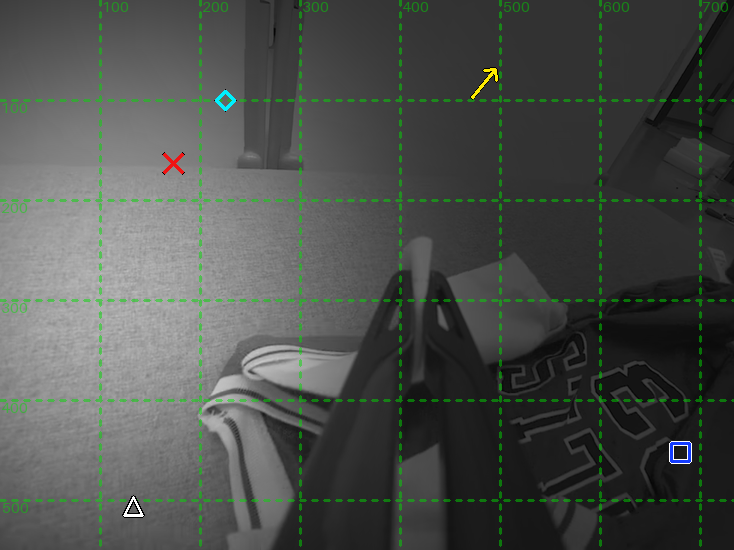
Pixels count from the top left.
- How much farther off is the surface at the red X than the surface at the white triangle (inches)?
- 18.6 in.
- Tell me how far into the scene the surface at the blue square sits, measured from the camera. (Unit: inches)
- 7.6 in.
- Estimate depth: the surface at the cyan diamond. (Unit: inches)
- 22.9 in.
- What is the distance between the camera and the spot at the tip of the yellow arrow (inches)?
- 27.5 in.
